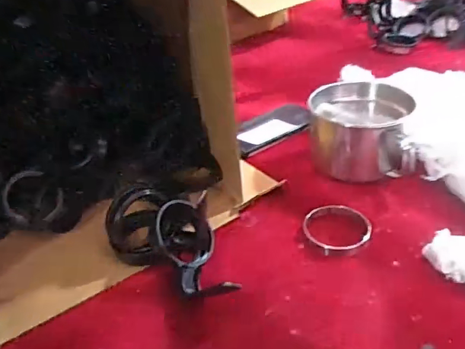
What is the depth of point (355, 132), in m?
0.524
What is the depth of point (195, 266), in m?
0.425
